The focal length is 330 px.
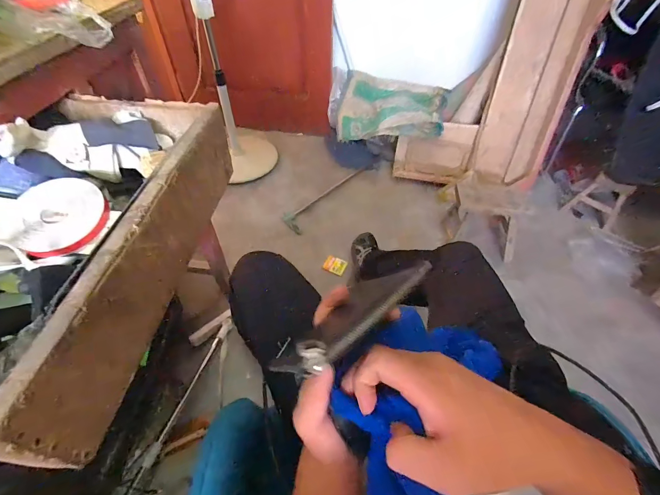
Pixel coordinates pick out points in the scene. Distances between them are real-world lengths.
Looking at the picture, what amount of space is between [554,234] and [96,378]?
1624 millimetres

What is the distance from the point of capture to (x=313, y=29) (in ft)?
4.850

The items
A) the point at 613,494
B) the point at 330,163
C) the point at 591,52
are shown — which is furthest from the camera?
the point at 330,163

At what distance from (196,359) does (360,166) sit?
1.109 meters

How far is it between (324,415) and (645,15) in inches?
64.12

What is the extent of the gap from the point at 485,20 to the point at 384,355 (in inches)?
70.96

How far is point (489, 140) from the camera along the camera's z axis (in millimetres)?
1417

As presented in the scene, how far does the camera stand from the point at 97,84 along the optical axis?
50.7 centimetres

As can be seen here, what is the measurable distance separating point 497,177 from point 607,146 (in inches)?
15.25

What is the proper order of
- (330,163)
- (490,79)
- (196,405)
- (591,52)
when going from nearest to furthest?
(196,405) < (591,52) < (490,79) < (330,163)

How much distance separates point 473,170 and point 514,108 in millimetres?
281

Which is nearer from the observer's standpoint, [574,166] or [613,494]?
[613,494]

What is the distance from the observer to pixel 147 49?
155.7 centimetres

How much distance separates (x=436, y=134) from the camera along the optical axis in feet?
4.614

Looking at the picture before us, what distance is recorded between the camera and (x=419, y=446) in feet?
0.690

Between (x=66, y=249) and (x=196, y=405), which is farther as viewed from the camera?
(x=196, y=405)

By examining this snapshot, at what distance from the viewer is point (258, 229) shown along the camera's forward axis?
4.399 feet

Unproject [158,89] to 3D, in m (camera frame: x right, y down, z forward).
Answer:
(-0.884, -0.818, 1.687)

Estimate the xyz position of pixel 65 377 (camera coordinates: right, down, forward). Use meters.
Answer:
(-0.198, 0.098, 0.245)

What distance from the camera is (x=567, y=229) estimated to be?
1.352 m

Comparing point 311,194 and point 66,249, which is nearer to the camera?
point 66,249

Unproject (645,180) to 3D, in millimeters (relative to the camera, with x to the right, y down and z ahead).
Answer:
(1106, -236, 1144)

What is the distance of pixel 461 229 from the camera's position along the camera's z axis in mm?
1191
